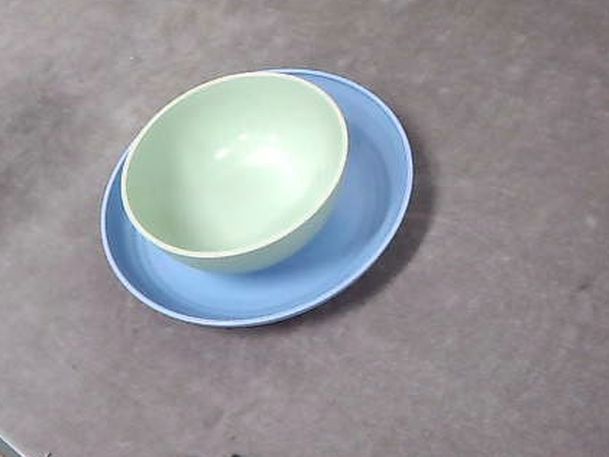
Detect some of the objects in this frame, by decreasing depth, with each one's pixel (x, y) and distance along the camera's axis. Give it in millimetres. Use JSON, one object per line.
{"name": "light green bowl", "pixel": [236, 172], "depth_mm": 431}
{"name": "blue plate", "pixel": [376, 182], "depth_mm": 397}

